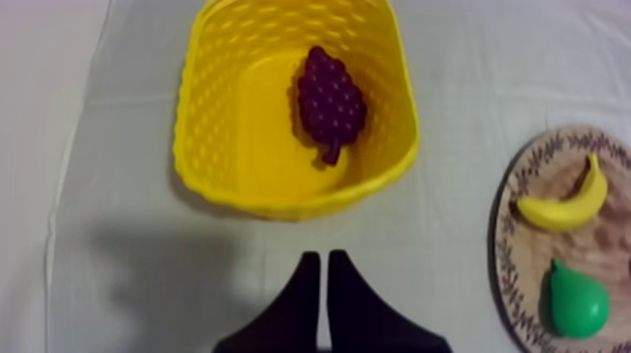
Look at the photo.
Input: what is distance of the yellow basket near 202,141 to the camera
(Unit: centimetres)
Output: 31.8 cm.
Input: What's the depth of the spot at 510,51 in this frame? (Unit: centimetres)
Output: 43.6 cm.
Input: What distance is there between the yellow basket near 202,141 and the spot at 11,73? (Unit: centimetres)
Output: 25.7 cm.
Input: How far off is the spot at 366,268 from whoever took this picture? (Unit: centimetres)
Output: 35.5 cm.
